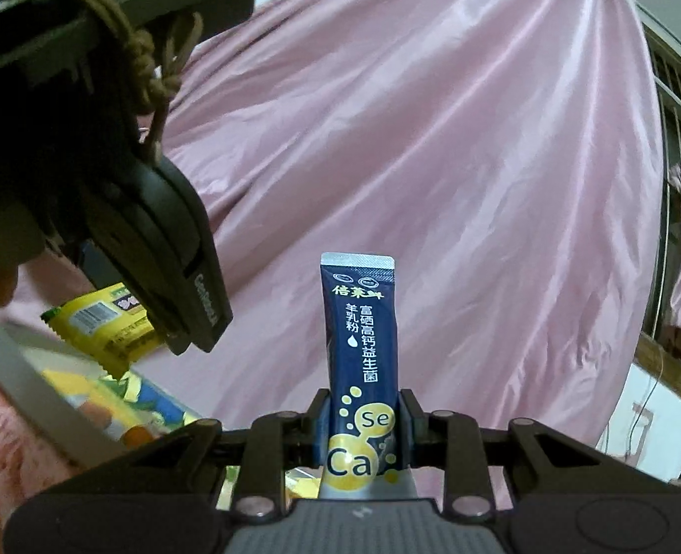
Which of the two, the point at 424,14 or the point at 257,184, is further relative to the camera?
the point at 424,14

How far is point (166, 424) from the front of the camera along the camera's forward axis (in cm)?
37.5

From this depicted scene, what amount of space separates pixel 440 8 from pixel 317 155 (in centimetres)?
52.9

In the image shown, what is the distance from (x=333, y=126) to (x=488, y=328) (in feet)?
1.269

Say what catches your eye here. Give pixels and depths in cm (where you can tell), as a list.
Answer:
- grey tray (37, 397)
- yellow packet (102, 327): 18.0 cm
- dark blue stick sachet (363, 342): 13.7 cm
- barred window (673, 126)

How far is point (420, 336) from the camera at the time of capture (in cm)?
50.4

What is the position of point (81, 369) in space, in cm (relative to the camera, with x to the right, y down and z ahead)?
(-29.4, 9.5, 33.1)

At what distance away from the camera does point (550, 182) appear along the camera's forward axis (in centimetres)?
61.1

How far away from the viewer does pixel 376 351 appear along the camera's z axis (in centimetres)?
13.5

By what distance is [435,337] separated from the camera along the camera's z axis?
510mm

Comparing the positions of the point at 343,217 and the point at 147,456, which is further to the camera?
the point at 343,217

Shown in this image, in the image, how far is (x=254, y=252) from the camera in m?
0.536

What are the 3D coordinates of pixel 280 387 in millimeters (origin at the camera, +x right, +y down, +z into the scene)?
(-84, 151, 488)

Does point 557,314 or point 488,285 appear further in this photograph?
point 557,314

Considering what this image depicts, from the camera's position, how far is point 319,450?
0.092 m

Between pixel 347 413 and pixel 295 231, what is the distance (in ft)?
1.577

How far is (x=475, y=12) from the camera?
657mm

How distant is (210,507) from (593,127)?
1.021 m
